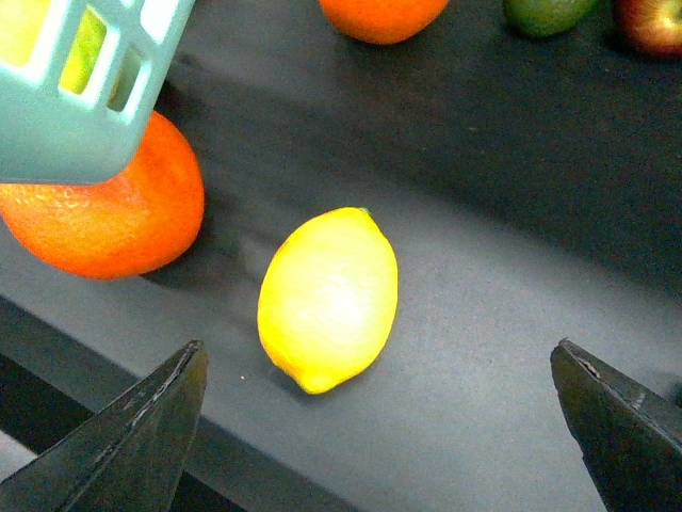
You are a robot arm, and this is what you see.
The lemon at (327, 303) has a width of 0.07 m.
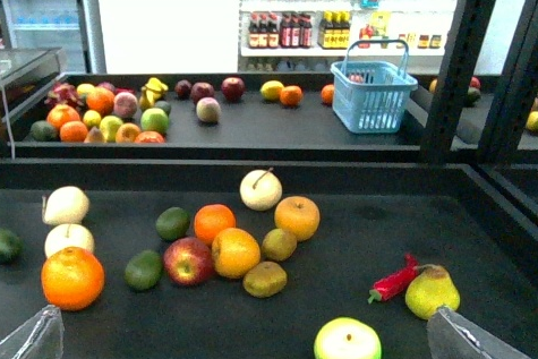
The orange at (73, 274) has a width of 0.09 m.
